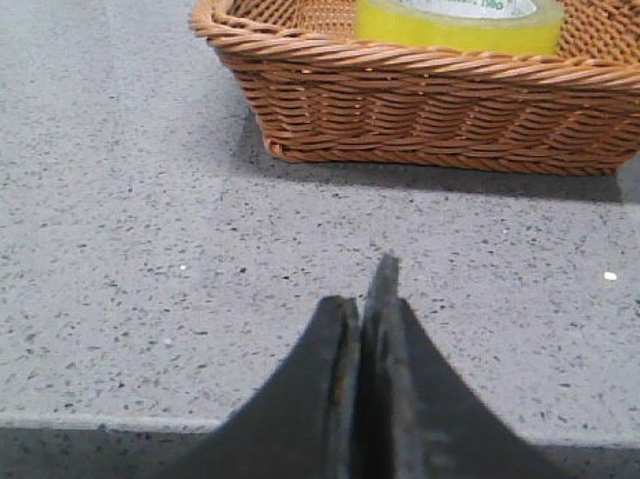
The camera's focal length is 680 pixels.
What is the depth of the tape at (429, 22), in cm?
34.0
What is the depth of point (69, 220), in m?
0.260
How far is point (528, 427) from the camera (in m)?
0.190
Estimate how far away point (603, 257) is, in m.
0.270
